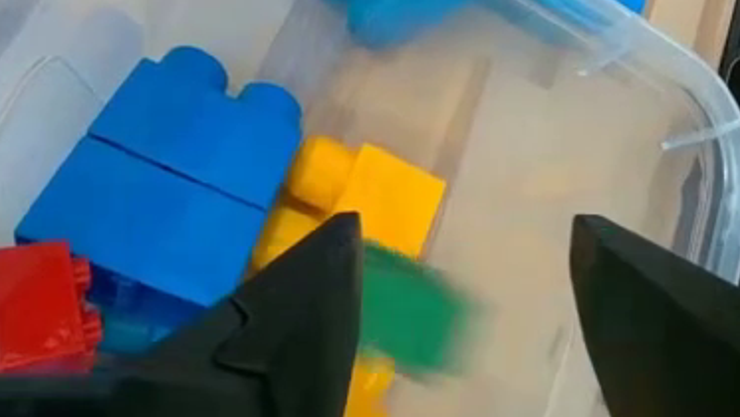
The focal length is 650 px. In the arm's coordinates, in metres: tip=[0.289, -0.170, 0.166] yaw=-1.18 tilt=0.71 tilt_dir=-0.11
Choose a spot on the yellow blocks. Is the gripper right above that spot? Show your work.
Yellow blocks: pixel (373, 195)
Where the gripper would land: (279, 279)
Offset right in the picture: about 0.028 m
Offset up in the picture: about 0.031 m
Picture right, in the arm's axes = (cos(yaw), sin(yaw)) = (cos(-1.18), sin(-1.18)) = (0.381, -0.925)
Picture up, in the arm's axes = (-sin(yaw), cos(yaw)) = (0.925, 0.381)
Move = offset right * picture right + offset up * picture up = 0.028 * (0.381, -0.925) + 0.031 * (0.925, 0.381) = (0.039, -0.014) m
New position = tip + move = (0.289, -0.170) + (0.039, -0.014) = (0.328, -0.184) m
Length of the move = sqrt(0.039^2 + (-0.014)^2) = 0.041 m
Lined up (within 0.02 m)? 0.041 >= 0.02, so no
